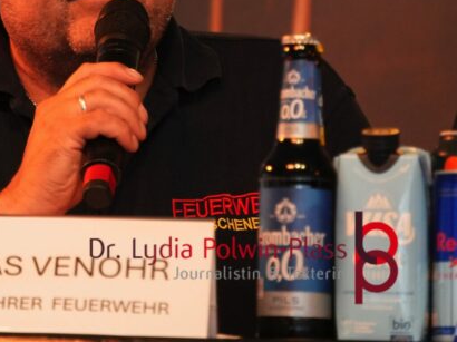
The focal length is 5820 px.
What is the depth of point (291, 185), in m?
4.514
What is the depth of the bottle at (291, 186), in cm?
454.5
